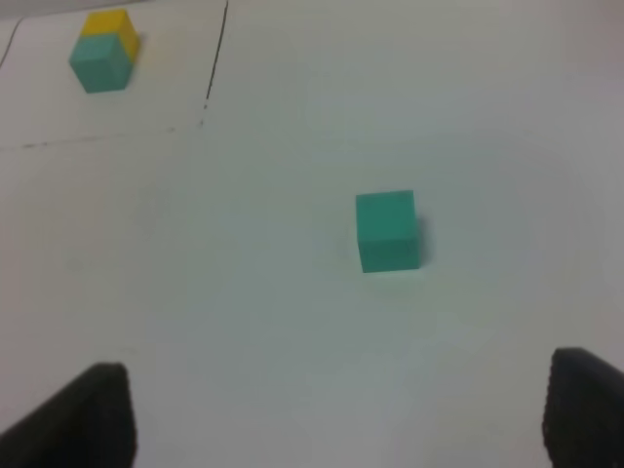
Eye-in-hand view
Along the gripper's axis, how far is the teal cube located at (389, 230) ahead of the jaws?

~26.1 centimeters

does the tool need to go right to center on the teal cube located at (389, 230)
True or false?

True

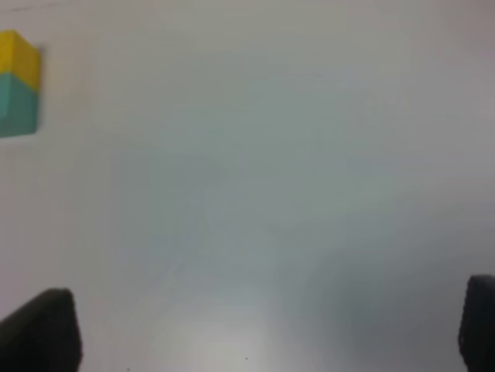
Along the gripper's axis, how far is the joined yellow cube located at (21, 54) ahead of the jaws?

~31.7 centimeters

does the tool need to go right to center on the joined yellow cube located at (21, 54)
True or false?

False

